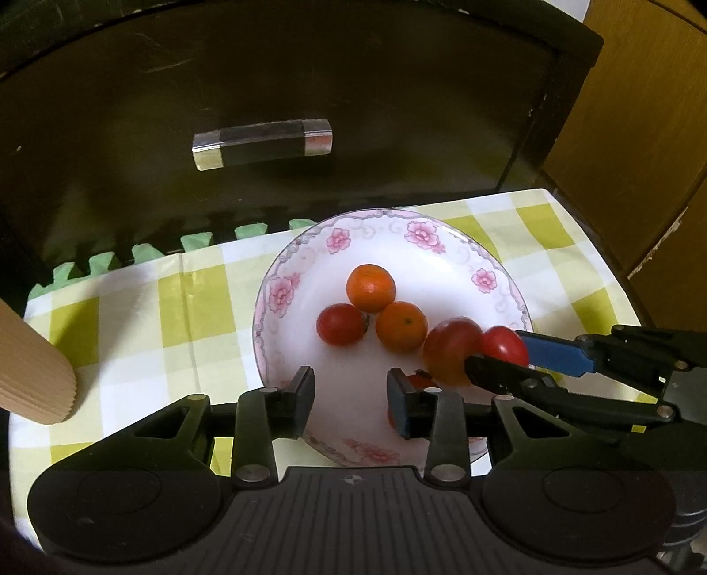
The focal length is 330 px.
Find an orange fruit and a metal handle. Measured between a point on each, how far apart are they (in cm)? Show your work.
Orange fruit: pixel (369, 284), depth ≈ 20.6 cm
Metal handle: pixel (290, 138), depth ≈ 18.5 cm
Offset across the image ≈ 10.2 cm
Depth offset = 20.6 − 18.5 = 2.1 cm
Distance = √(offset across the image² + depth offset²) = √(10.2² + 2.1²) = 10.4 cm
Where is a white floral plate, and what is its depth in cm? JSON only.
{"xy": [440, 270], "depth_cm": 24.2}
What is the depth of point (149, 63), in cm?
12.2
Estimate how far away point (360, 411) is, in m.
0.188
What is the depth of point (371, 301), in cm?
20.6
